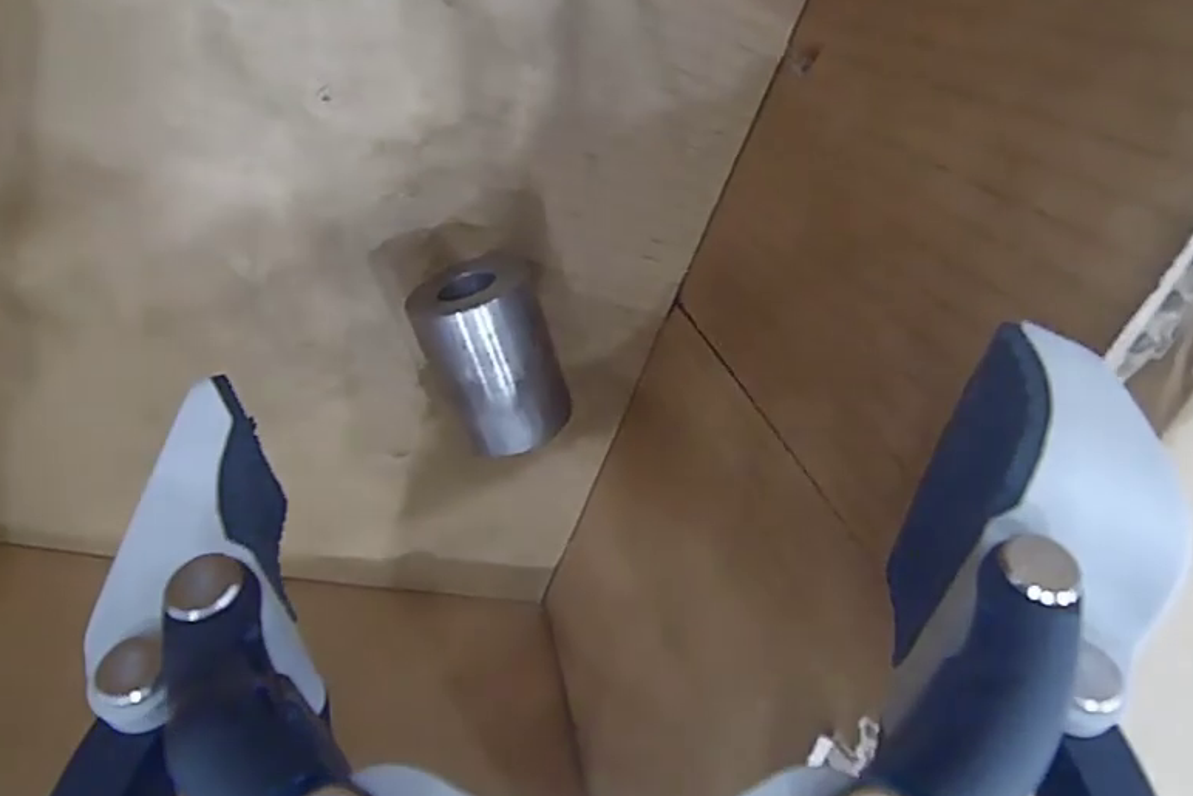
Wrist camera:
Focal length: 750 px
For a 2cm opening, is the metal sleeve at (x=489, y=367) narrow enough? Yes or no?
no
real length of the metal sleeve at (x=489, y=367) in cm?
5.9cm
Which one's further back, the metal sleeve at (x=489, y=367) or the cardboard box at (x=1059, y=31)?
the metal sleeve
